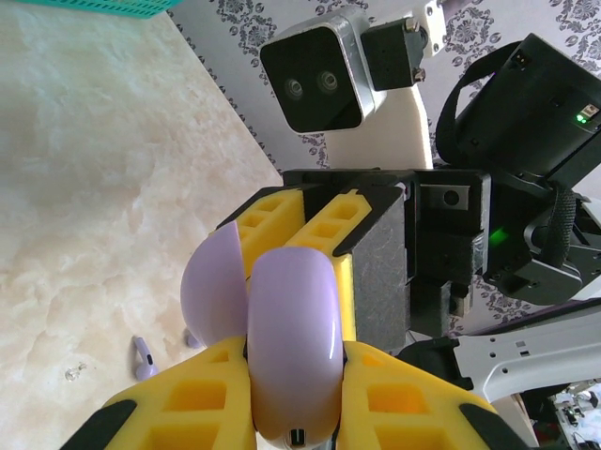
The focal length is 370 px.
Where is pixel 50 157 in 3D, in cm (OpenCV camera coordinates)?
(-18.6, -5.4, 27.9)

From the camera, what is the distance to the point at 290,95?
0.161 m

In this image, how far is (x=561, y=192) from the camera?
19.8 centimetres

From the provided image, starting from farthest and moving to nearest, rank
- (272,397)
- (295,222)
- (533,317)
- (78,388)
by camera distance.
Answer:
(533,317) → (78,388) → (295,222) → (272,397)

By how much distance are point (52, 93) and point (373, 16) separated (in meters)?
0.452

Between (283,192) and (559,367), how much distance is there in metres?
0.364

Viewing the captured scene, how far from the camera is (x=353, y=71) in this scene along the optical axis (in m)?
0.141

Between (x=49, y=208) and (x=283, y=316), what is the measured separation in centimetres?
25.7

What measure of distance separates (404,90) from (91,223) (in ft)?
0.808

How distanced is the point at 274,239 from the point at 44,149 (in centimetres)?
23.4

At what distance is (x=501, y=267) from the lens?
0.222 meters

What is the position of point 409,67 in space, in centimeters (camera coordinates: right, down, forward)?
(4.5, -6.3, 14.2)

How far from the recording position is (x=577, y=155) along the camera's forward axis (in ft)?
0.607

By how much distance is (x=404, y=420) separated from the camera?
5.8 cm

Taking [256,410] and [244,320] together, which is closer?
[256,410]

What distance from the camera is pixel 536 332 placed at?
0.384 m

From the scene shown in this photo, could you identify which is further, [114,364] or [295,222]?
[114,364]

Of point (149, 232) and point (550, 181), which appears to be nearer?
point (550, 181)

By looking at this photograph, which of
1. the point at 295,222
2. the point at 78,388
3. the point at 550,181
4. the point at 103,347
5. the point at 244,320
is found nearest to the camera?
the point at 244,320

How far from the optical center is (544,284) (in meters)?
0.219

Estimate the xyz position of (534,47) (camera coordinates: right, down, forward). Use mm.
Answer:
(110, -82, 166)

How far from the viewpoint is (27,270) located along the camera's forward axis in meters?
0.231

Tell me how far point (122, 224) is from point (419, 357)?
0.343 m
